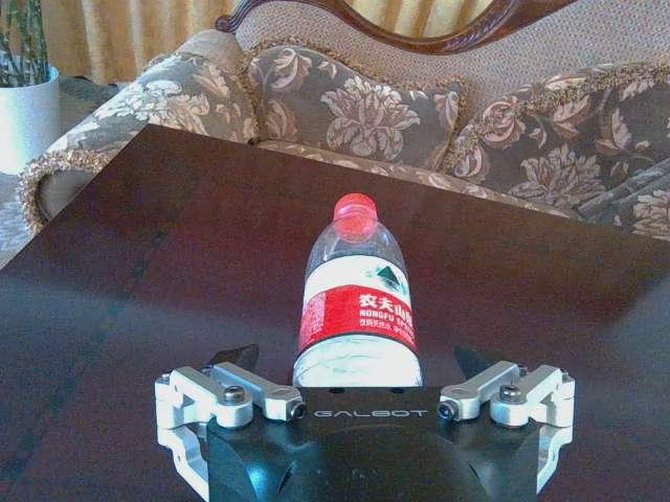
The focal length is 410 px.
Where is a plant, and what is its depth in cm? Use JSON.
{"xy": [24, 67], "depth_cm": 139.7}
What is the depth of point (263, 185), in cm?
37.3
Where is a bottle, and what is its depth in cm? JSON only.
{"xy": [357, 342], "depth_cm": 19.2}
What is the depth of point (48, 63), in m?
1.475
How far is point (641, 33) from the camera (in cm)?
130.2
